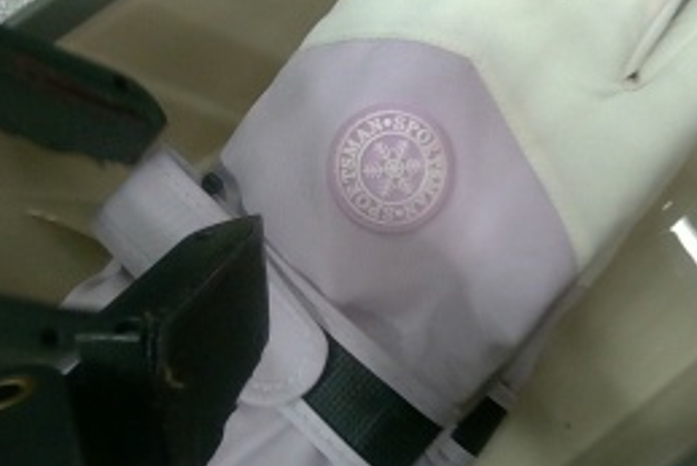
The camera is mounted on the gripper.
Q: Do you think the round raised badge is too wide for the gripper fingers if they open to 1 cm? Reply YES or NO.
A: YES.
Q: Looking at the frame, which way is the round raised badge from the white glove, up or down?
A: Down.
